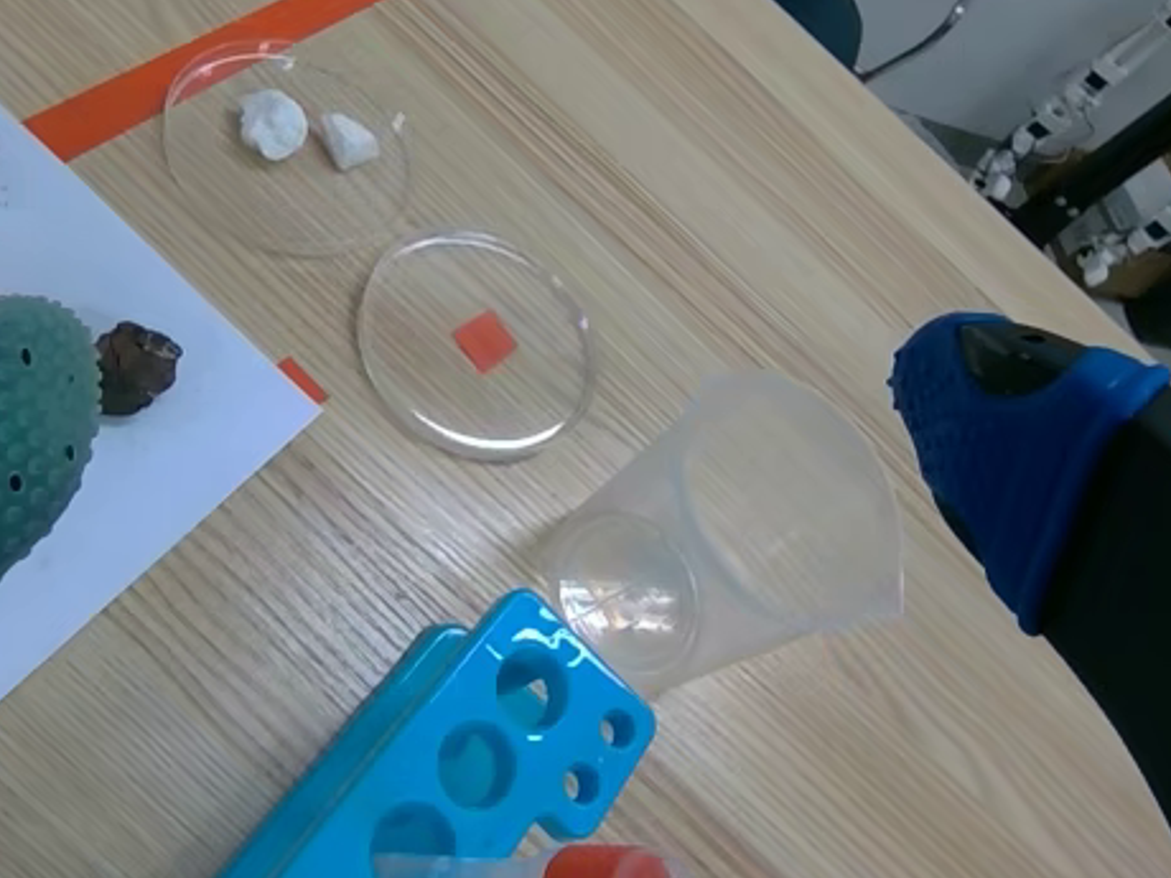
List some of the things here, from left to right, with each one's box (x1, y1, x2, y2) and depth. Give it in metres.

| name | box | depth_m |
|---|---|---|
| dark brown rock | [97, 321, 183, 415] | 0.282 |
| clear petri dish | [163, 41, 410, 257] | 0.356 |
| white stone | [239, 89, 311, 160] | 0.352 |
| white stone | [321, 112, 379, 171] | 0.367 |
| clear petri dish | [356, 232, 598, 461] | 0.363 |
| clear plastic beaker | [540, 372, 901, 695] | 0.305 |

